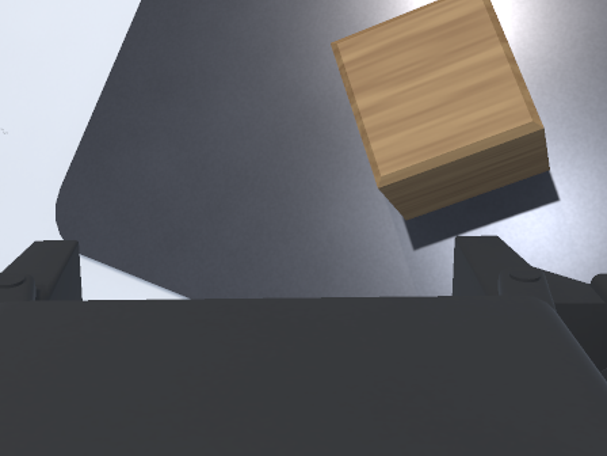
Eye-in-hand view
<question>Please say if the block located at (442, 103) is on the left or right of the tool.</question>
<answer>Right.</answer>
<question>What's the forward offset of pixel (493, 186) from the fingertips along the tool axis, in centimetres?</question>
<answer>2.5 cm.</answer>
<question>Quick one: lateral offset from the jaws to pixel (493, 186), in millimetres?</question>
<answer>Right: 46 mm.</answer>
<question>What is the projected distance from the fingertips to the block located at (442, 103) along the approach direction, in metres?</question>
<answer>0.010 m.</answer>
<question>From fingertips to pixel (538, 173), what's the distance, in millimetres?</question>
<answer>62 mm.</answer>
